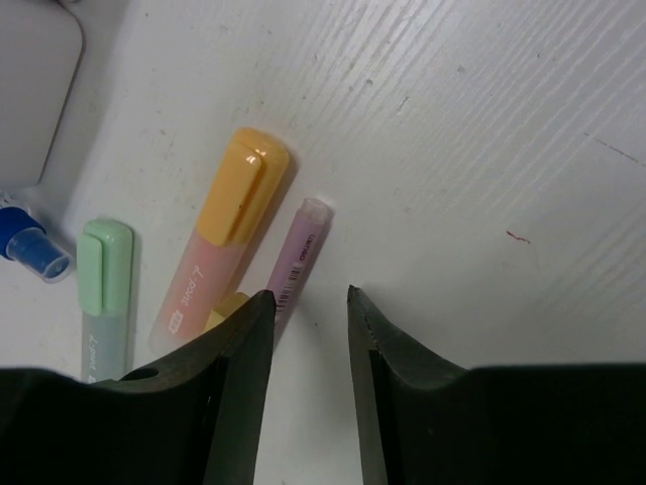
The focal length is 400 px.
Q1. Estimate how far from the lens pixel 45,127 is.
A1. 18 centimeters

Q2. Need depth of pixel 119,332 from the camera.
A2. 20 centimeters

Q3. In this image, which is closer: pixel 415,98 or pixel 97,303?
A3. Pixel 415,98

Q4. Of pixel 140,101 and pixel 531,280, which one is farther from the camera?
A4. Pixel 140,101

Q5. Give the depth of pixel 158,298 relative to the camera.
A5. 20 centimeters

Q6. What's the spatial distance between pixel 415,98 and pixel 158,298?
A6. 15 centimeters

Q7. Say how far pixel 45,127 is from pixel 140,101.
A7. 5 centimeters

